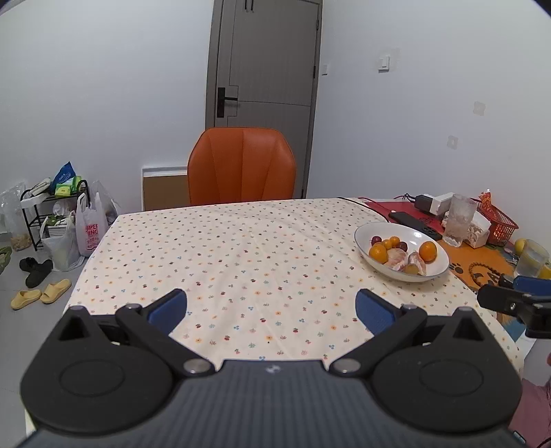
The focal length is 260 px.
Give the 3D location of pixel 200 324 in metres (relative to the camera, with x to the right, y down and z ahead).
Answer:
(-0.096, 0.127, 0.319)

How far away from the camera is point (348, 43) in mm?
1386

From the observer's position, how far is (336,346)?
0.298 m

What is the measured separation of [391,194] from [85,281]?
1.385 m

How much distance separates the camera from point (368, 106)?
135.2cm

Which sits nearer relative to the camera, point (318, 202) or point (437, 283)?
point (437, 283)

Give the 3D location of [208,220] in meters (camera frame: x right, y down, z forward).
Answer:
(-0.152, -0.023, 0.599)

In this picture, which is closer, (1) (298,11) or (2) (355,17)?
(2) (355,17)

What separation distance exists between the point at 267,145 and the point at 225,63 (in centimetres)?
105.3

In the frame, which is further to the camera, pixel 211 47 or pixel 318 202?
pixel 211 47

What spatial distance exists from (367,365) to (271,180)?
3.737 feet

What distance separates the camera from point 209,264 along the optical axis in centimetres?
44.3

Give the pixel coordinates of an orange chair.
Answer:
(241,165)

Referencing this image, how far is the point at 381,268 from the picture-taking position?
1.361 ft

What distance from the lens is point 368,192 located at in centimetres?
148.9

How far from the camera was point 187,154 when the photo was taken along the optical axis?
1888 mm

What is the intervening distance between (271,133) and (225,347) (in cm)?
105.9

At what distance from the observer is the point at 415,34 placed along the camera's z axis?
84.8 cm
